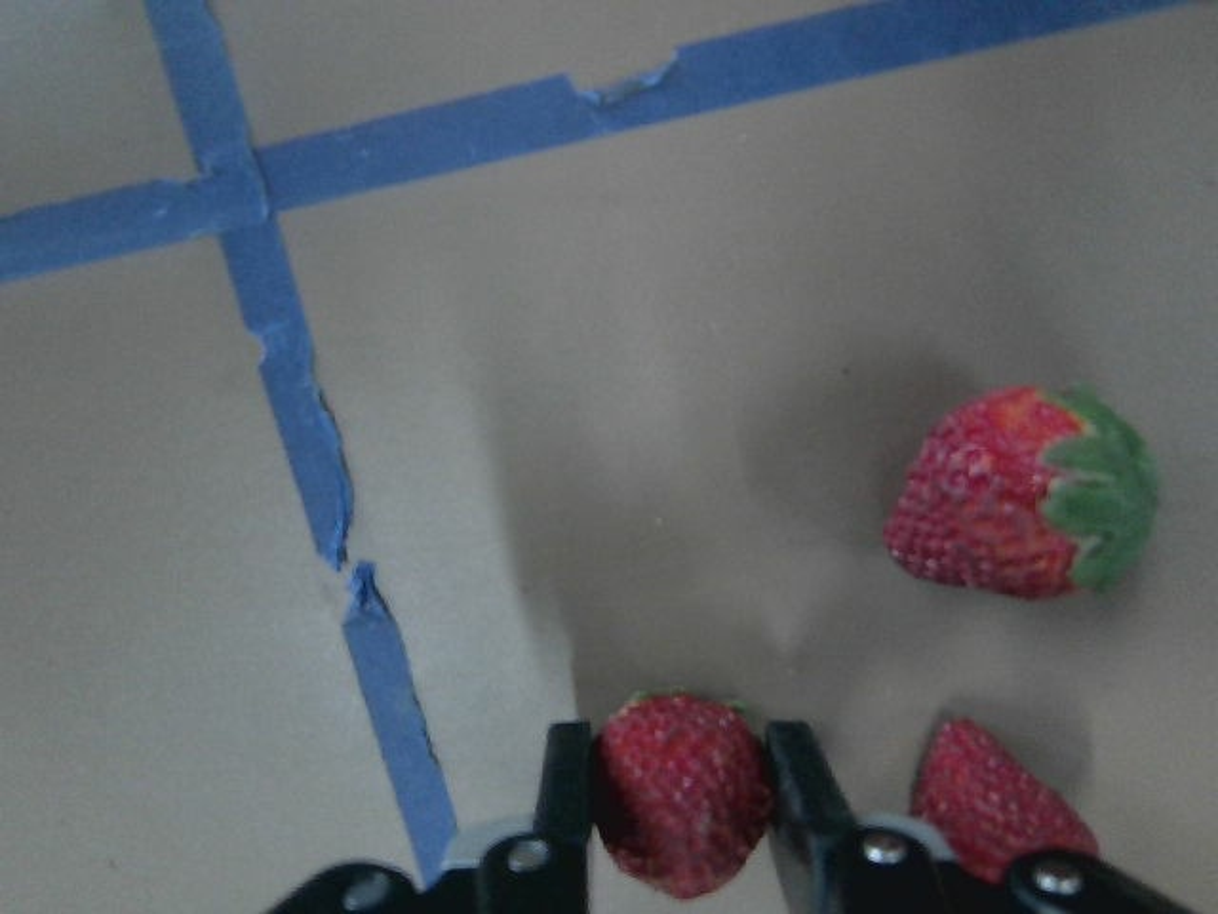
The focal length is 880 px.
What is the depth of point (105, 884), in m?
0.173
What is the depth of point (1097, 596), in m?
0.154
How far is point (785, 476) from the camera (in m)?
0.148
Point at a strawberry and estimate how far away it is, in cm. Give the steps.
Position in the image: (1024, 499)
Edge pixels: (1006, 592), (1041, 391)
Size in pixels = sqrt((1041 - 1006)^2 + (592 - 391)^2) = 204 px
True size: about 2.8 cm
Distance = focal length * true size / size in pixels = 880 * 2.8 / 204 = 12.1 cm
